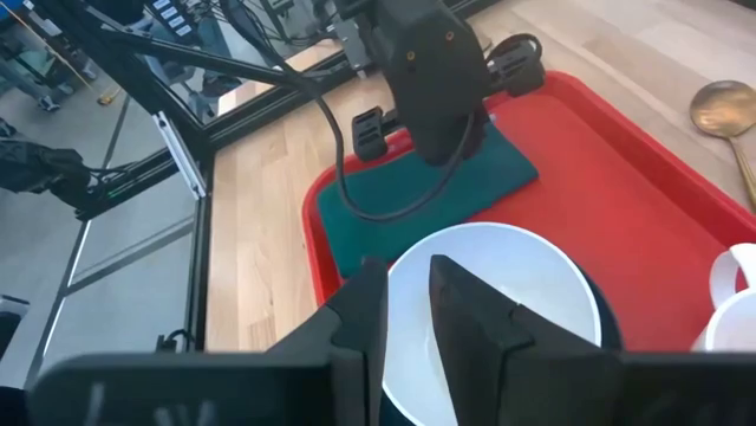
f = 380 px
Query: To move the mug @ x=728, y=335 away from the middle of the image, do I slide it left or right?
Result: Right.
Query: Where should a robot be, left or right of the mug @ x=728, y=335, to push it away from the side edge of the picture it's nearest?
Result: Right.
